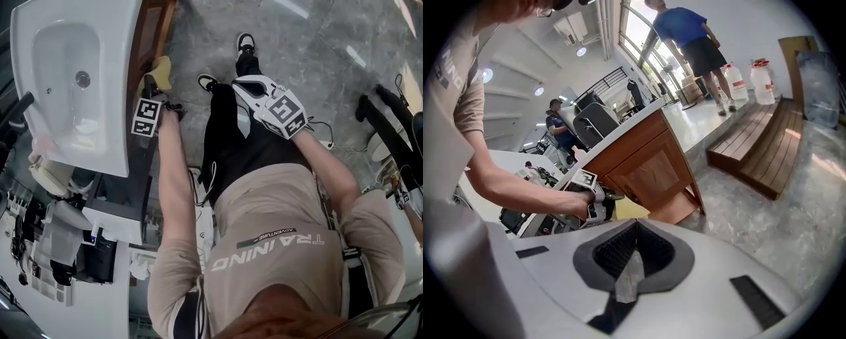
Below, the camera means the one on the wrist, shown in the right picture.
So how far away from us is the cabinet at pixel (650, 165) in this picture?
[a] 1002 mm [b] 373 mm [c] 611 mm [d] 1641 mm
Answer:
[b]
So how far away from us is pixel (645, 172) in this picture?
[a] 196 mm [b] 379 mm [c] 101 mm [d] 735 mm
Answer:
[b]
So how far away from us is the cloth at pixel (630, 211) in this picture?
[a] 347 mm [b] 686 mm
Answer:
[a]
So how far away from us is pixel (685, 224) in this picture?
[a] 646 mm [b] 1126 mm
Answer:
[a]
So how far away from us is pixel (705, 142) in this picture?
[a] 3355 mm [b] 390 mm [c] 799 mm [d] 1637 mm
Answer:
[c]
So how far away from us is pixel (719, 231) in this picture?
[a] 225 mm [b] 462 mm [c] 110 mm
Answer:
[b]
